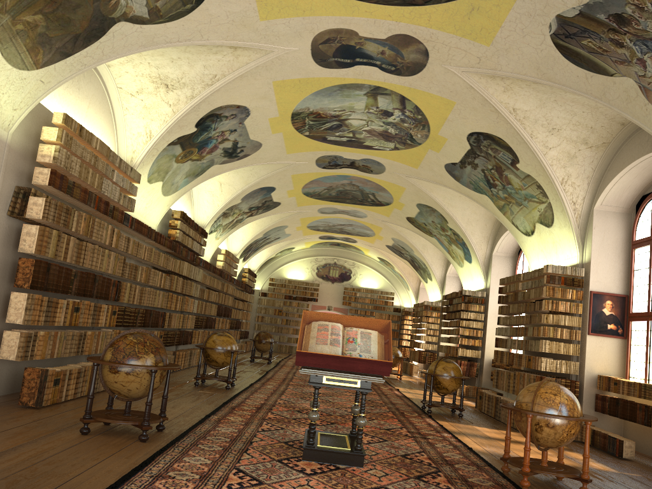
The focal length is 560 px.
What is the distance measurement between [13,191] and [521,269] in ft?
54.0

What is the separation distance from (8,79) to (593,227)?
12.0 meters

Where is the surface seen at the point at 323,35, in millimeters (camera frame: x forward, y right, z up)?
(11083, -56, 4328)

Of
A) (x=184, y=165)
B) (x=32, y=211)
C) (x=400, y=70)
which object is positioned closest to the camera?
(x=32, y=211)

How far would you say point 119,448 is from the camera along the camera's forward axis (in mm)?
6945

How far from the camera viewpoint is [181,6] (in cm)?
934

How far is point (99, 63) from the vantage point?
954 centimetres

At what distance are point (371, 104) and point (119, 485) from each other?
1111 cm

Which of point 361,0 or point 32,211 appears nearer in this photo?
point 32,211

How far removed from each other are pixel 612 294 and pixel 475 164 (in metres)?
4.92

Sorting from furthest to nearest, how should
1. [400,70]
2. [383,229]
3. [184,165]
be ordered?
[383,229]
[184,165]
[400,70]

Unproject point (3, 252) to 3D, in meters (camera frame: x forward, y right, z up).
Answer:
(9.17, -5.24, 0.05)

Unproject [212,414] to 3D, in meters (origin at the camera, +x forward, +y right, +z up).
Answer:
(10.06, -2.02, -2.82)

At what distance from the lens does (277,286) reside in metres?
37.7

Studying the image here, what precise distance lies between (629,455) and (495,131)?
7346 mm

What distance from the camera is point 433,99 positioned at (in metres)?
13.1

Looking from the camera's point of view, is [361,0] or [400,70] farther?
[400,70]

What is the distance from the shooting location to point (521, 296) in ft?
47.8

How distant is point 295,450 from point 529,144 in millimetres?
8704

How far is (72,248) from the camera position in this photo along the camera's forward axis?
33.3ft

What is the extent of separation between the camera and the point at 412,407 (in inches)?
582

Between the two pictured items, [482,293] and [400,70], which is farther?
[482,293]

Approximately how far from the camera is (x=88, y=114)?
458 inches
